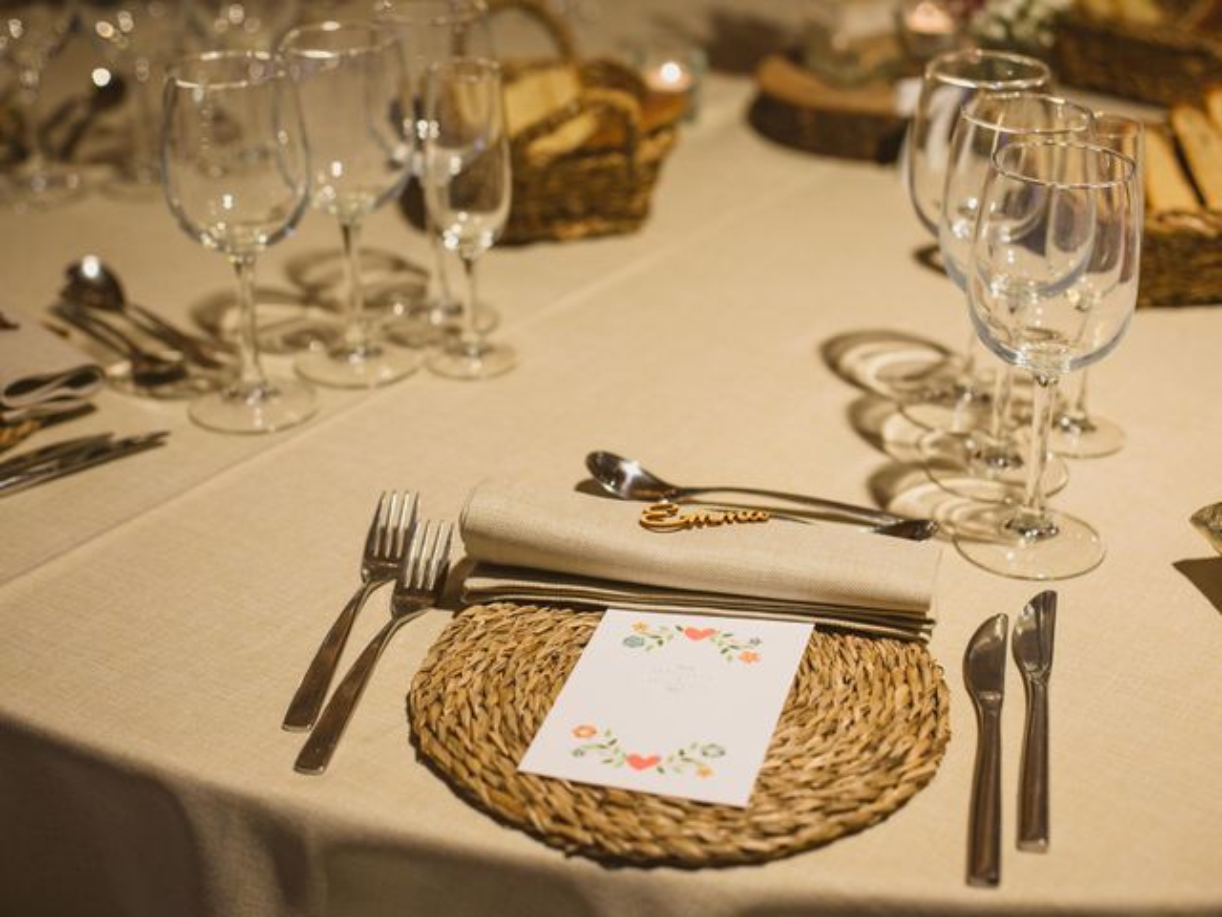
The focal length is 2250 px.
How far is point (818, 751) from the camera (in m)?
1.411
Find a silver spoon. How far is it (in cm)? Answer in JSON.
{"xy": [659, 490], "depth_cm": 172.6}
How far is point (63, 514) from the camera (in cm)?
174.6
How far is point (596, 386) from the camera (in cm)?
196.1
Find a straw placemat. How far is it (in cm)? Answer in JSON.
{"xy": [799, 788], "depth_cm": 138.3}
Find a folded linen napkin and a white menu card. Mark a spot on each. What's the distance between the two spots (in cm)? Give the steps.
Folded linen napkin: at (690, 562), depth ~ 154.5 cm
White menu card: at (673, 705), depth ~ 145.1 cm
Difference in the image plane ~ 8.9 cm
Depth difference = 154.5 - 145.1 = 9.4 cm
Distance = sqrt(difference in the image plane**2 + depth difference**2) = sqrt(8.9**2 + 9.4**2) = 12.9 cm
